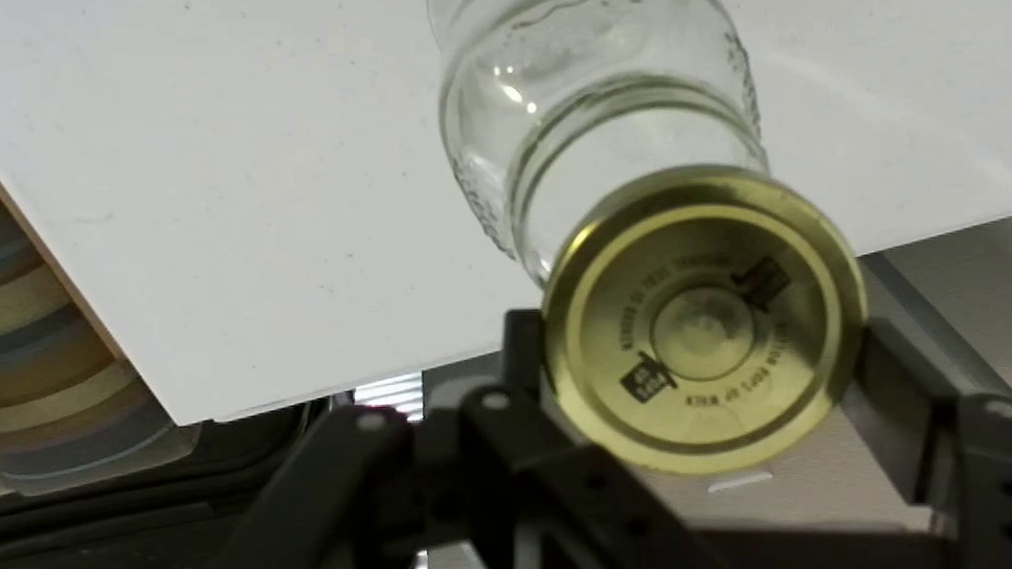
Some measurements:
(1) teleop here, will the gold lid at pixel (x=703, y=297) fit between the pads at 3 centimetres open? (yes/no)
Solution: No
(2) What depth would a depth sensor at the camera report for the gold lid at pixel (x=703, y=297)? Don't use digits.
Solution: Fifteen centimetres
